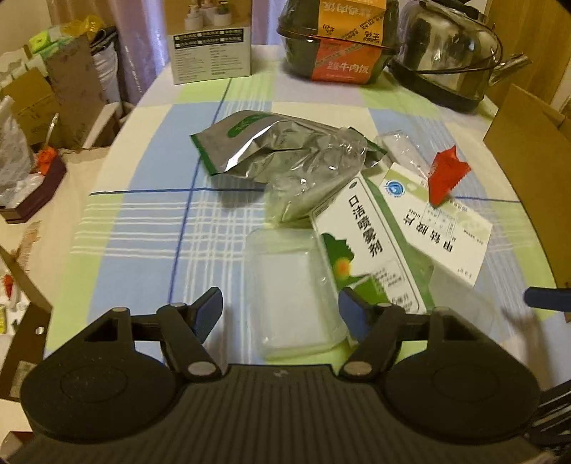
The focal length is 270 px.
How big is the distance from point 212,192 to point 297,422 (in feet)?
0.746

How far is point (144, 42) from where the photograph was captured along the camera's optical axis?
100.5cm

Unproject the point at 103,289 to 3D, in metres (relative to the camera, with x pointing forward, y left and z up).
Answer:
(0.184, 0.149, -0.051)

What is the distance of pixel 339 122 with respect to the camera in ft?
1.068

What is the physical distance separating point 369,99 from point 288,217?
28.2 centimetres

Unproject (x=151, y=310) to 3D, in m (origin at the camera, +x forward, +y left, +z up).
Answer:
(0.179, 0.098, -0.062)

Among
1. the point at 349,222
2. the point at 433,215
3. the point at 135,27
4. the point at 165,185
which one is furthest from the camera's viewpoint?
the point at 135,27

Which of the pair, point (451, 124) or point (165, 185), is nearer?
point (165, 185)

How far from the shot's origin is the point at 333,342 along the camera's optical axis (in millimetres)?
174

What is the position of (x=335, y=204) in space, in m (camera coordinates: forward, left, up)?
(0.196, -0.041, 0.018)

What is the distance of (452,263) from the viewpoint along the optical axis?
0.606ft

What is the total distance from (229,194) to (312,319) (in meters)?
0.136

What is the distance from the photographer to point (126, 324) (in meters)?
0.076

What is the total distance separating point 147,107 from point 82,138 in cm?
72.8

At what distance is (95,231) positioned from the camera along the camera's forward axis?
8.44 inches

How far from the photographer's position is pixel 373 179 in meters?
0.268

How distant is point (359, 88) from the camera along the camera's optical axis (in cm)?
39.2

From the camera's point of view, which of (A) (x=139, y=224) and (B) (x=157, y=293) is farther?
(A) (x=139, y=224)

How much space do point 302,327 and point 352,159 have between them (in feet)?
0.445

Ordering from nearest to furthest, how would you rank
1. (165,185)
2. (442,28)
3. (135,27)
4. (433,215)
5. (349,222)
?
(349,222), (433,215), (165,185), (442,28), (135,27)

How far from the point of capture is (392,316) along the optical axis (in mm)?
89

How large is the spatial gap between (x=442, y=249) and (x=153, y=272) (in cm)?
23.7

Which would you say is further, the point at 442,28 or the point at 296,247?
the point at 442,28
